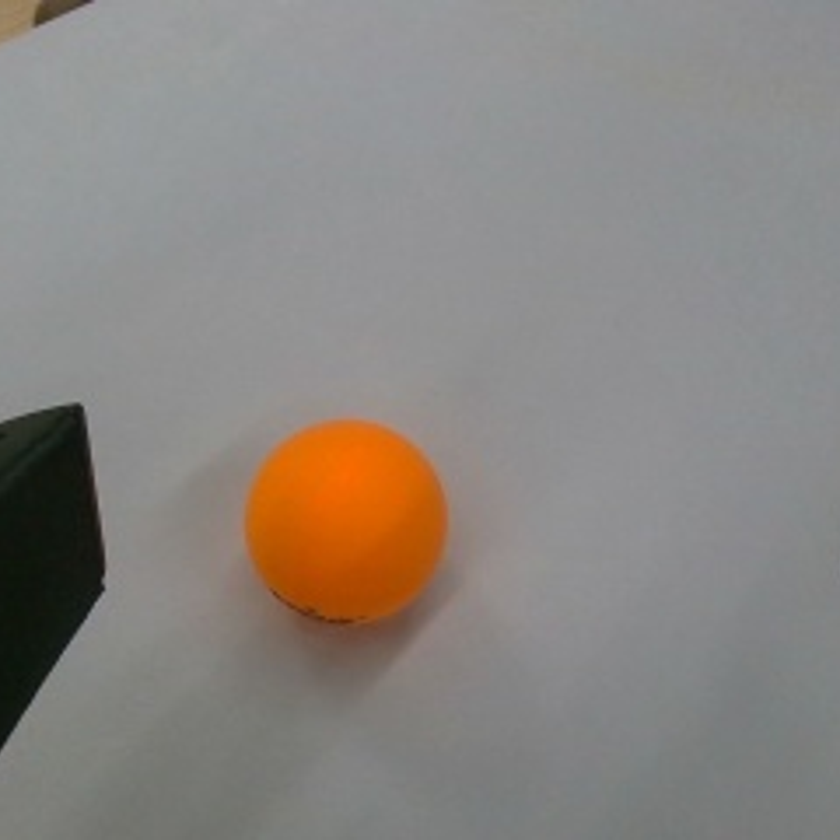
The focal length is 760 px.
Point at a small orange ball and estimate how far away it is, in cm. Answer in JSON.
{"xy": [348, 519], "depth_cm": 13.6}
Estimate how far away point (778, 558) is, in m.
0.184
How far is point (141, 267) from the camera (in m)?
0.205
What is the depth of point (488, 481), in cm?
18.5
